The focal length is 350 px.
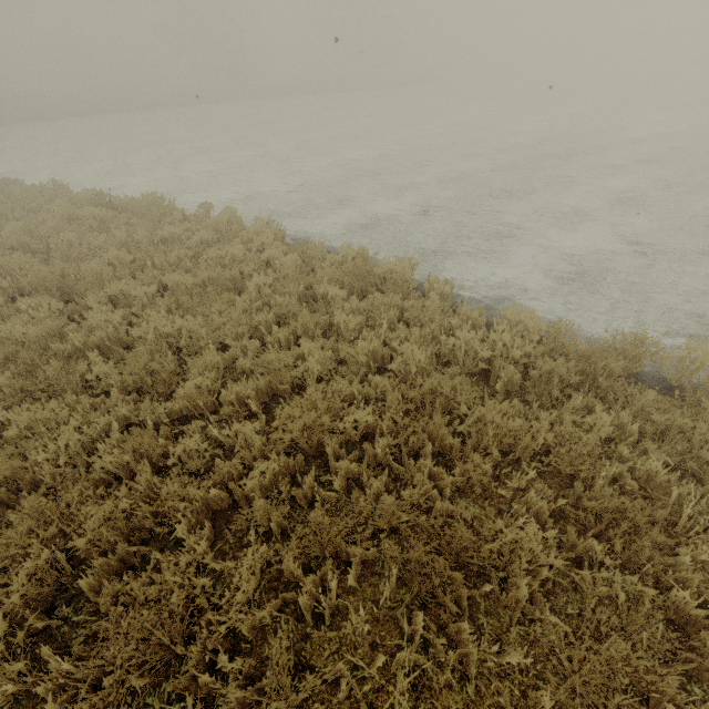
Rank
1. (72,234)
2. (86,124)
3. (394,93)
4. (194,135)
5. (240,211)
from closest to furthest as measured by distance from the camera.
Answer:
1. (72,234)
2. (240,211)
3. (194,135)
4. (86,124)
5. (394,93)

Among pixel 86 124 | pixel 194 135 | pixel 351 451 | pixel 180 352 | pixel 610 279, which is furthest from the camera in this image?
pixel 86 124

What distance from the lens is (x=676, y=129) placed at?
16.9m

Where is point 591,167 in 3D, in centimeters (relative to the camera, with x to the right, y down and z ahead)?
(834, -658, 1250)

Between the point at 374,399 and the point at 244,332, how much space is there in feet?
8.07

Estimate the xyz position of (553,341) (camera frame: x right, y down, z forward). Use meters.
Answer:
(2.77, -0.18, 4.93)

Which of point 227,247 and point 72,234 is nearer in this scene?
point 227,247

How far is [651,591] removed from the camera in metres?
2.46

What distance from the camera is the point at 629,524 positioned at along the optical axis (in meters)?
2.75

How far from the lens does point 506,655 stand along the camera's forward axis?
2.48 metres

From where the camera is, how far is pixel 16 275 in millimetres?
7406

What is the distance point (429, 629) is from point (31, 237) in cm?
1133

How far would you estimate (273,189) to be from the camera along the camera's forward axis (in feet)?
42.1

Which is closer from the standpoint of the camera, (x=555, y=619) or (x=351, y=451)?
(x=555, y=619)

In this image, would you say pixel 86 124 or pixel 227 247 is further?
pixel 86 124

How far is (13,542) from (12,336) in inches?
153

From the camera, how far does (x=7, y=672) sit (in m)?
2.39

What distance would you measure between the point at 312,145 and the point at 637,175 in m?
15.3

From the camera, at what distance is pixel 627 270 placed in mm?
7035

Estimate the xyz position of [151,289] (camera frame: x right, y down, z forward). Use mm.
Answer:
(-3700, -1180, 6453)

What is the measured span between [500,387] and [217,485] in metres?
3.45

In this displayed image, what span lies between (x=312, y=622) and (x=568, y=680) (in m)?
1.85
